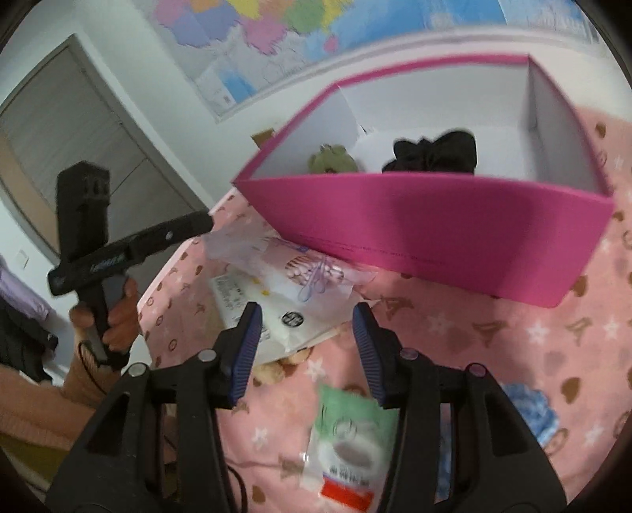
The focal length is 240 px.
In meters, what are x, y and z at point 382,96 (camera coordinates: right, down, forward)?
(0.109, -0.218, 0.288)

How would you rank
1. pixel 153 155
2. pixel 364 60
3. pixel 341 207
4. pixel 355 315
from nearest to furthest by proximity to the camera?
pixel 355 315 < pixel 341 207 < pixel 364 60 < pixel 153 155

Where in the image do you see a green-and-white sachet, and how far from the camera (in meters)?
(347, 442), 0.099 meters

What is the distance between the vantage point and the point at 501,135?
0.208 m

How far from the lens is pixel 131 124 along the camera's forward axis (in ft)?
3.235

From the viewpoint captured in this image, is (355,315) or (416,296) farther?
(416,296)

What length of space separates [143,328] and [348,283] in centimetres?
38.4

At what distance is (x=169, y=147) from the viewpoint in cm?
116.7

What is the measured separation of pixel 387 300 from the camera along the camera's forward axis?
185 mm

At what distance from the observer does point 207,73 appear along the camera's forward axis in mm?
499

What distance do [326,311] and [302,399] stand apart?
73 mm

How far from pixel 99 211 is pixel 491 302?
34.4 centimetres

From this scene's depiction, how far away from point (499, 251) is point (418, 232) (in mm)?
52

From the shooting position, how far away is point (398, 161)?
21.9cm

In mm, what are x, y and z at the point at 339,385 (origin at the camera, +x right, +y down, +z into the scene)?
(24, 101, 156)

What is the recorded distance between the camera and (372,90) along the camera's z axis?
0.288 m

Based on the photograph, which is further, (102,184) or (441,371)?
(102,184)

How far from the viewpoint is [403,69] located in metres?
0.233
